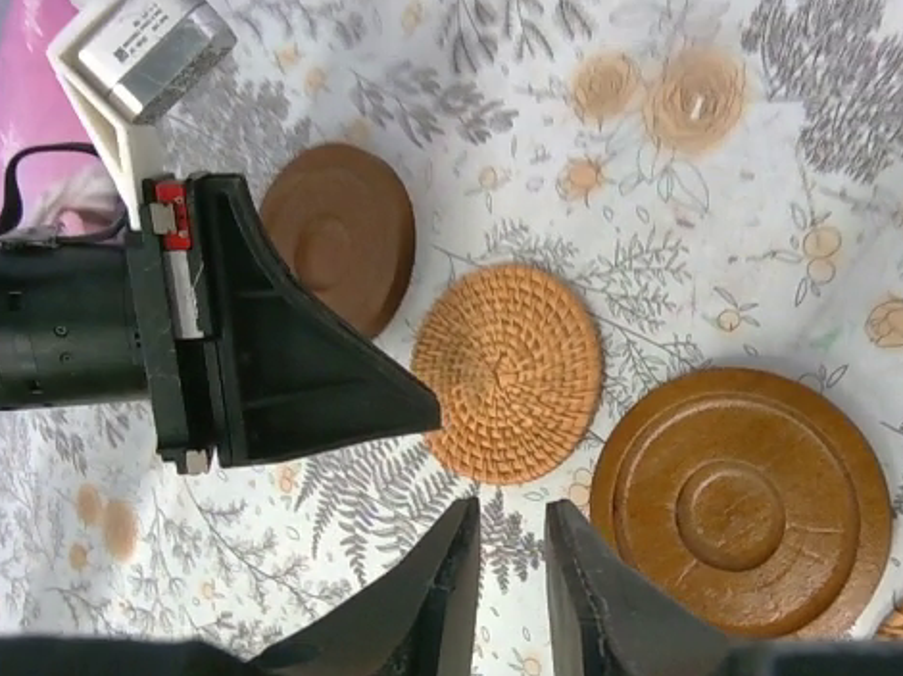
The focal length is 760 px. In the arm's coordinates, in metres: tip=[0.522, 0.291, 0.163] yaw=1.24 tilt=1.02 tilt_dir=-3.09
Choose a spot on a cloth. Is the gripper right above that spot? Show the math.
Cloth: pixel (827, 169)
Spot straight below the gripper: (728, 482)
Gap right in the image ≈ 0.035 m
Gap up in the image ≈ 0.113 m
Image right, in the arm's axes = (cos(yaw), sin(yaw)) = (cos(1.24), sin(1.24)) = (0.325, 0.946)
Image up, in the arm's axes = (-sin(yaw), cos(yaw)) = (-0.946, 0.325)
Move = gap right × image right + gap up × image up = 0.035 × (0.325, 0.946) + 0.113 × (-0.946, 0.325) = (-0.096, 0.070) m
Target = tip + move = (0.522, 0.291) + (-0.096, 0.070) = (0.426, 0.361) m
Length of the move = √((-0.096)² + 0.070²) = 0.119 m
Lined up (within 0.02 m)? 0.119 ≥ 0.02, so no
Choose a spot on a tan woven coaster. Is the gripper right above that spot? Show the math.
Tan woven coaster: pixel (506, 354)
Spot straight below the gripper: (728, 482)
Gap right in the image ≈ -0.097 m
Gap up in the image ≈ 0.054 m
Image right, in the arm's axes = (cos(yaw), sin(yaw)) = (cos(1.24), sin(1.24)) = (0.325, 0.946)
Image up, in the arm's axes = (-sin(yaw), cos(yaw)) = (-0.946, 0.325)
Move = gap right × image right + gap up × image up = -0.097 × (0.325, 0.946) + 0.054 × (-0.946, 0.325) = (-0.083, -0.074) m
Target = tip + move = (0.522, 0.291) + (-0.083, -0.074) = (0.439, 0.217) m
Length of the move = √((-0.083)² + (-0.074)²) = 0.111 m
Lined up (within 0.02 m)? 0.111 ≥ 0.02, so no
